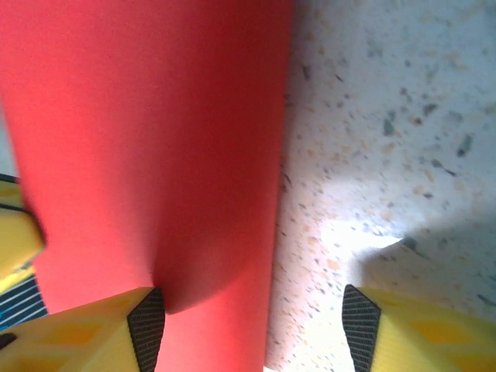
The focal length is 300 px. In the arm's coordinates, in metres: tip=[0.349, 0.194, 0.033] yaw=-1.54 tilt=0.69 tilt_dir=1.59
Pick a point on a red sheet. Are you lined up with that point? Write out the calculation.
Red sheet: at (143, 105)
Going straight down, the gripper lands at: (296, 260)
Error right in the image ≈ -0.025 m
Error up in the image ≈ 0.058 m
Image right, in the arm's axes = (cos(yaw), sin(yaw)) = (cos(-1.54), sin(-1.54)) = (0.031, -1.000)
Image up, in the arm's axes = (-sin(yaw), cos(yaw)) = (1.000, 0.031)
Move = error right × image right + error up × image up = -0.025 × (0.031, -1.000) + 0.058 × (1.000, 0.031) = (0.057, 0.027) m
New position = tip + move = (0.349, 0.194) + (0.057, 0.027) = (0.406, 0.221) m
Distance to move = √(0.057² + 0.027²) = 0.063 m
Lined up (within 0.02 m)? 0.063 ≥ 0.02, so no
